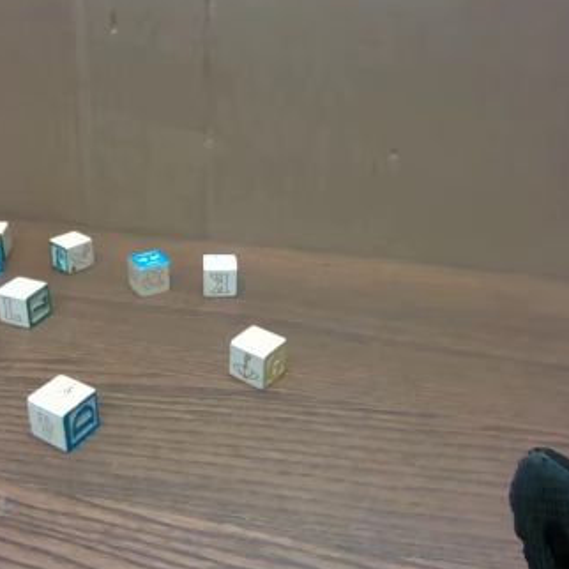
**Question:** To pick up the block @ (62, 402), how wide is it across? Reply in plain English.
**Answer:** The estimated width of the block @ (62, 402) is 4.4 cm.

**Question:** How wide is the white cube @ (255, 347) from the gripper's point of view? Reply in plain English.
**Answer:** Side to side, the width of the white cube @ (255, 347) is about 3.9 cm.

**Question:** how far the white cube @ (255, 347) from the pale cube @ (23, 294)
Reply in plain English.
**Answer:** As the crow flies, the white cube @ (255, 347) to the pale cube @ (23, 294) is 20.0 cm.

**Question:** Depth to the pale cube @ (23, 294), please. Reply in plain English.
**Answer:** Along the camera's viewing axis, the pale cube @ (23, 294) is 46.7 cm out.

